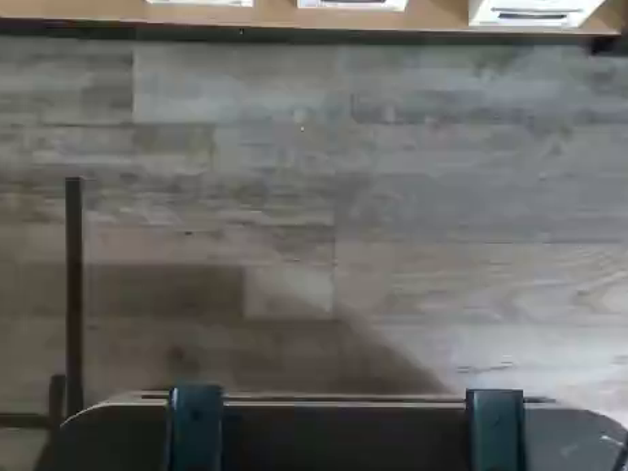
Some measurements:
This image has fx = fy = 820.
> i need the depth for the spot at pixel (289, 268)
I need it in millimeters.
988 millimeters
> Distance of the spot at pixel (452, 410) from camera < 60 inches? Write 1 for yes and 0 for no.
1
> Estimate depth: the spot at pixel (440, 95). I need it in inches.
39.6 inches
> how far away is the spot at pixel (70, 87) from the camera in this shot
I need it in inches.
39.3 inches
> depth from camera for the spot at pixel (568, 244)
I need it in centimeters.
99.5 centimeters
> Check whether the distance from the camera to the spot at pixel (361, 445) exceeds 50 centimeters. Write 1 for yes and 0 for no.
1
